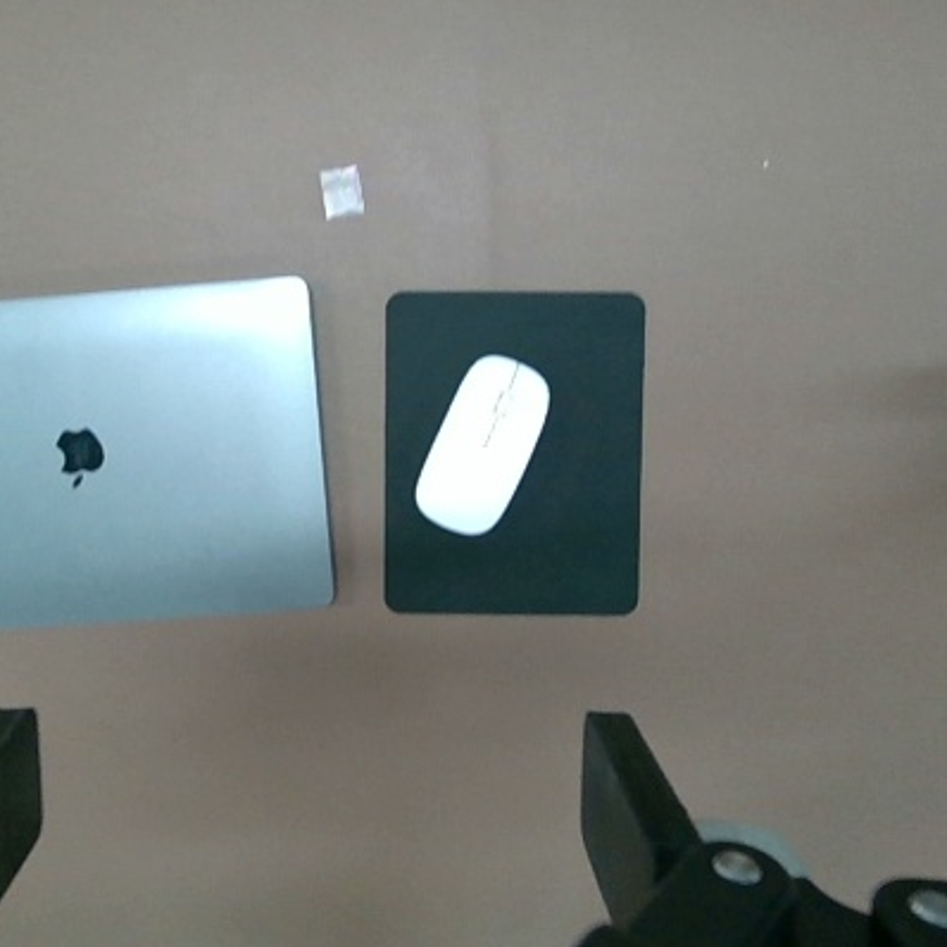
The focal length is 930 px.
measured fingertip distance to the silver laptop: 44.8 cm
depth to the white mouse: 58.3 cm
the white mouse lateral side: right
